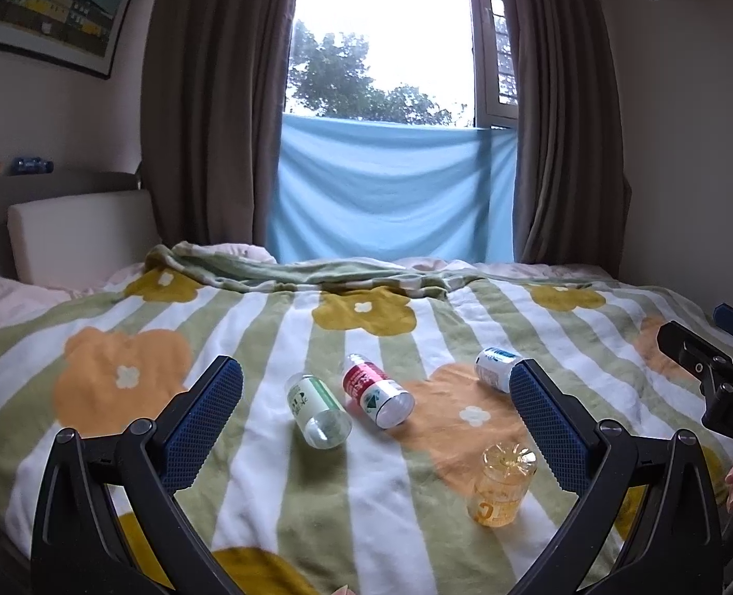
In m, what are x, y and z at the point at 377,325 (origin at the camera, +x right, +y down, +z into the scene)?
(0.025, 0.063, 0.715)

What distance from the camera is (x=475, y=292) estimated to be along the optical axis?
2.793ft

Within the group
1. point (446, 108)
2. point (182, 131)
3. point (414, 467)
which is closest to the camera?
point (414, 467)

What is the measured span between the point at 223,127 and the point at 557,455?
4.280 feet

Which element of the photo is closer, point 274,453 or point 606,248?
point 274,453

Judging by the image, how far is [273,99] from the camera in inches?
41.37

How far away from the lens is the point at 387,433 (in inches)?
16.78

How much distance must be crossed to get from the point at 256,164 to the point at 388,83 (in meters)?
0.698

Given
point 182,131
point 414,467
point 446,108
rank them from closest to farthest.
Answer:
point 414,467
point 182,131
point 446,108

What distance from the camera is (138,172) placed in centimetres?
104.3

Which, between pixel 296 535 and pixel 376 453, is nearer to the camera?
pixel 296 535

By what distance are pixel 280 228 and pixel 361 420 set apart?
1043 mm

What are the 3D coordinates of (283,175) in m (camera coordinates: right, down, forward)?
(-0.352, -0.508, 1.247)

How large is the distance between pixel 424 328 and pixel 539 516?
0.473 m

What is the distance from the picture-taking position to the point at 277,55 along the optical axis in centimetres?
97.5

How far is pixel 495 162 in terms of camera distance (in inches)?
51.21

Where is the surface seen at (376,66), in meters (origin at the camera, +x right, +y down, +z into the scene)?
(0.039, -1.050, 1.184)

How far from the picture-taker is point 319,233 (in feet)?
4.346

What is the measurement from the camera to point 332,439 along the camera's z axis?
378mm

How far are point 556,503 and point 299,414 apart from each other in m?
0.353

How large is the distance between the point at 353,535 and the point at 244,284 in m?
0.735

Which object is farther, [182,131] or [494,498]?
[182,131]

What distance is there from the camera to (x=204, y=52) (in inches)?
36.00
